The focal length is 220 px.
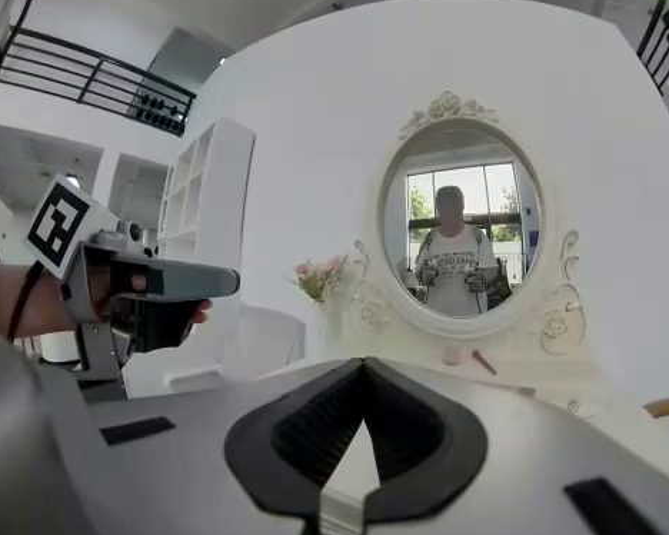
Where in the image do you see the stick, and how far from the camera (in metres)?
(481, 361), 0.440 metres

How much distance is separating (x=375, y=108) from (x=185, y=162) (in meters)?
1.50

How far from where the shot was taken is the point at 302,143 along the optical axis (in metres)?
0.92

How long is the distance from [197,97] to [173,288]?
13.788 feet

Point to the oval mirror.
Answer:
[463, 221]

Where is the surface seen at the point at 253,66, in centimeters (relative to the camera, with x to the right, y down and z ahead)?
(-78.6, -176.2, 144.6)

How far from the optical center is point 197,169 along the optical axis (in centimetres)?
117.6

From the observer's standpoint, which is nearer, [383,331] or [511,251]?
[511,251]

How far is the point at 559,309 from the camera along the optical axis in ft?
1.15

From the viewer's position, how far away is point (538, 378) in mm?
367

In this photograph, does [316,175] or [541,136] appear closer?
[541,136]

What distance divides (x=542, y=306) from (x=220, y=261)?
52.06 inches

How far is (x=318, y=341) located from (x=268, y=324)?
0.29 meters

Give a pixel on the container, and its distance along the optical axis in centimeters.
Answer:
[451, 355], 45.7 centimeters

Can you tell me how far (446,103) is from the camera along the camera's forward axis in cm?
49.6

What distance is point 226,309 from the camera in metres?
1.13

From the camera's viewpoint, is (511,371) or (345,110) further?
(345,110)

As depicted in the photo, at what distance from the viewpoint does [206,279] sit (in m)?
0.17

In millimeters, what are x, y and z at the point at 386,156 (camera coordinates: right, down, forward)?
(162, -357, 627)

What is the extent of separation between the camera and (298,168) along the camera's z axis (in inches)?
36.36
